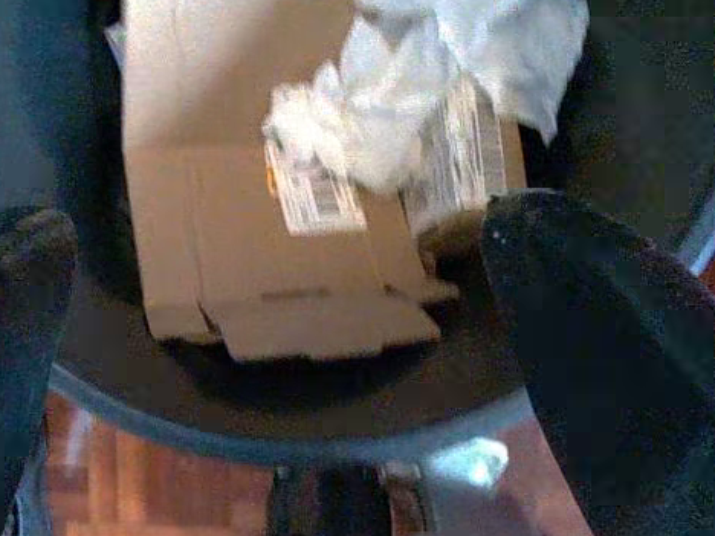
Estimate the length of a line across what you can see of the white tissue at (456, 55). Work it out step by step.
Physical size ≈ 16.5 cm
Opposite edges: (267, 117), (587, 13)
Size in pixels = √((587 - 267)² + (117 - 13)²) = 336 px
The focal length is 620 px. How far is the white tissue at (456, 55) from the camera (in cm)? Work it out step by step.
Distance from the camera = focal length · physical size / size in pixels = 620 · 16.5 / 336 = 30.4 cm
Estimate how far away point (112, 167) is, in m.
0.35
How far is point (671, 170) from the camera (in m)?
0.22
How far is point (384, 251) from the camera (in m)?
0.36
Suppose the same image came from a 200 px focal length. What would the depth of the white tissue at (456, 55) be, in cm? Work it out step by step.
Distance from the camera = focal length · physical size / size in pixels = 200 · 16.5 / 336 = 9.8 cm
